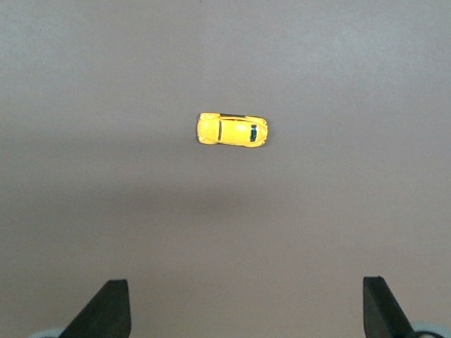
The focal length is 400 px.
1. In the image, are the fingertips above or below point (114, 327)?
Above
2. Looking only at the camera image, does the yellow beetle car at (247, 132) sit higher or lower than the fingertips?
Higher
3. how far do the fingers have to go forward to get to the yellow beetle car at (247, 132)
42.2 cm
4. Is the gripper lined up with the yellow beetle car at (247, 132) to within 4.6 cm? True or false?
True
